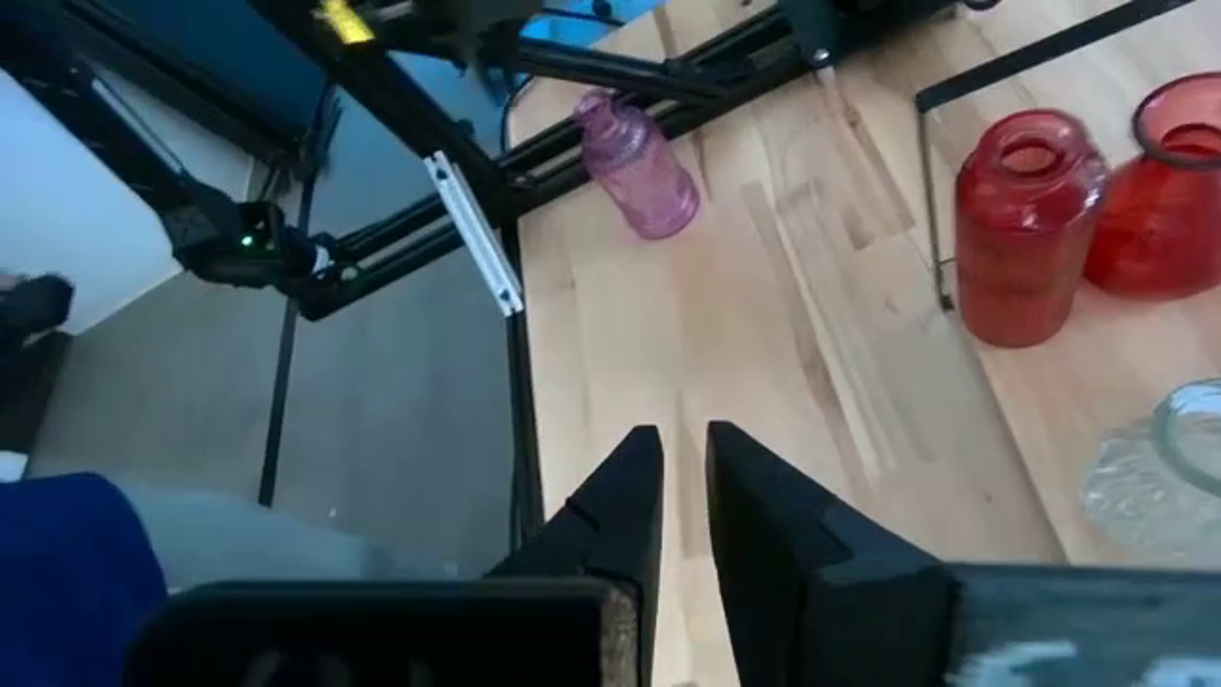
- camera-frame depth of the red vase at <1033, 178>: 22.6 cm.
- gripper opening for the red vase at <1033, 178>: 5.3 cm.
